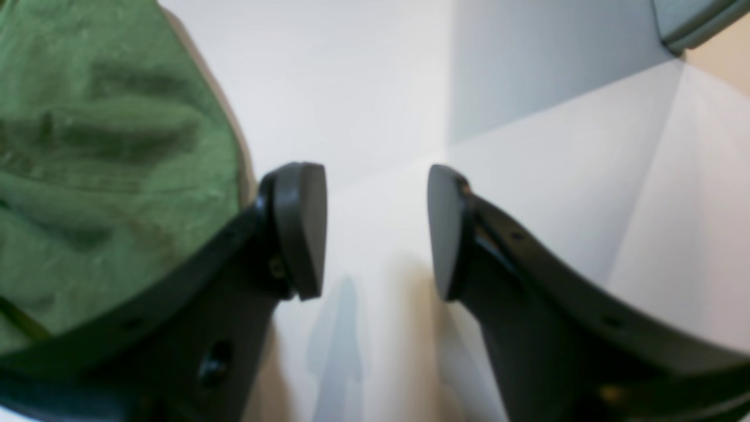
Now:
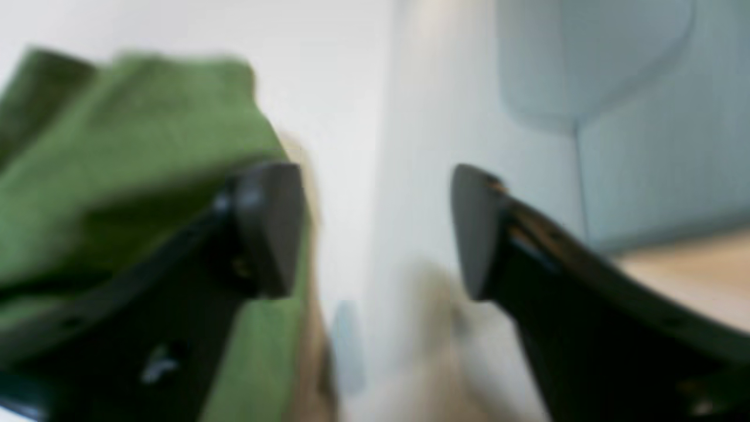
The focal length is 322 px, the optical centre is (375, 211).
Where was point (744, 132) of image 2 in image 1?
out of view
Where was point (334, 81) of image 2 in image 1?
out of view
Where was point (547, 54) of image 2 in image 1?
out of view
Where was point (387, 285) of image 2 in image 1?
[474, 53]
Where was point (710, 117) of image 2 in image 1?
out of view
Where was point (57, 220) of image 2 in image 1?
out of view
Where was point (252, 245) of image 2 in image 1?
on the gripper
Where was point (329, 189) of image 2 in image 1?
out of view
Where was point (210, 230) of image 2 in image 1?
on the gripper
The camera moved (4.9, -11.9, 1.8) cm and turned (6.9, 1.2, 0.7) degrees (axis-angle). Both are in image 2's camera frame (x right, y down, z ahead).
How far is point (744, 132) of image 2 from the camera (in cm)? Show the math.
Match in image 1: out of view, so can't triangulate
Estimated depth ≈ 12.9 cm
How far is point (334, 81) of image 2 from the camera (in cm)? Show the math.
Match in image 1: out of view, so can't triangulate
Estimated depth ≈ 22.5 cm
